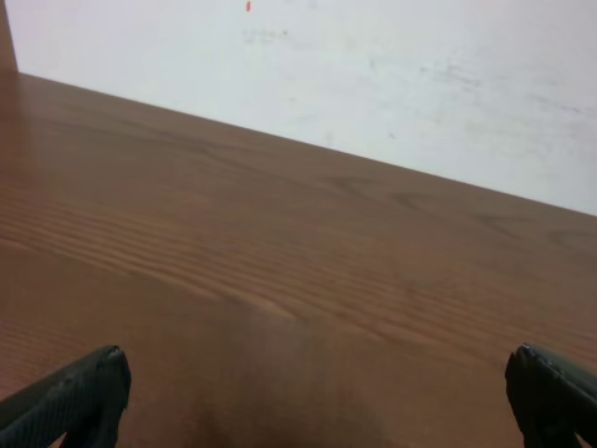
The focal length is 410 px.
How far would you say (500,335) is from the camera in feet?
1.112

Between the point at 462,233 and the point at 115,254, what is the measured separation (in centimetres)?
36.8

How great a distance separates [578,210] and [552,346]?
333 millimetres

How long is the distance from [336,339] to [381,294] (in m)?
0.073

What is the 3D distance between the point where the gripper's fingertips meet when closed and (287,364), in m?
0.196

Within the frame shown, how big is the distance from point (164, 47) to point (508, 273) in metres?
0.528

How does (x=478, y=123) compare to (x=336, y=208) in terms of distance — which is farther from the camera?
(x=478, y=123)

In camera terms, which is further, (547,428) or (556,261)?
(556,261)

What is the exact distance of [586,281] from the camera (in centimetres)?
43.0

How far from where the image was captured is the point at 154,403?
0.243 metres

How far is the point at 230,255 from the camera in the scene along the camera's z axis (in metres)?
0.365

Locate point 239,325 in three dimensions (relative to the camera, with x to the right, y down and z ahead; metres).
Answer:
(-0.043, 0.075, 0.302)

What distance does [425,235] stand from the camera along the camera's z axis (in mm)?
449

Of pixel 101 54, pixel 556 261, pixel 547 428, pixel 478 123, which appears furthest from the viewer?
pixel 101 54

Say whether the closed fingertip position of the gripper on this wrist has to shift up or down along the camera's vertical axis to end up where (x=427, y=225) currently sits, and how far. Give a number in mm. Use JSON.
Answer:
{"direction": "up", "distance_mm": 32}

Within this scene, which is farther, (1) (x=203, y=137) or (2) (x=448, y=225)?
(1) (x=203, y=137)

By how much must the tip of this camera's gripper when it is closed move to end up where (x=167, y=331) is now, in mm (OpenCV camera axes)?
(-95, 41, 191)

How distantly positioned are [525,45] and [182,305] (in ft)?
1.627

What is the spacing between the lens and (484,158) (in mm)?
561

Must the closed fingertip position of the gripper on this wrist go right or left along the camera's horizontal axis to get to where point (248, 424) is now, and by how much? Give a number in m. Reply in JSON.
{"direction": "left", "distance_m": 0.034}

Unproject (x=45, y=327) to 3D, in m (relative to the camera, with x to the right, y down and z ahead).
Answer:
(-0.166, 0.069, 0.273)

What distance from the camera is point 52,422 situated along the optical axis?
0.073 meters

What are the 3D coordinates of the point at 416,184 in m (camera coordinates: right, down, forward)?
(0.163, -0.054, 0.552)

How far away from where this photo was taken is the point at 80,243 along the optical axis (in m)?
0.346

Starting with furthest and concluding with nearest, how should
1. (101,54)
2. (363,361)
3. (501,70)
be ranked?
1. (101,54)
2. (501,70)
3. (363,361)

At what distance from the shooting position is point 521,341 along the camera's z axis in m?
0.336

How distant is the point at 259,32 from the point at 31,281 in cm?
40.2
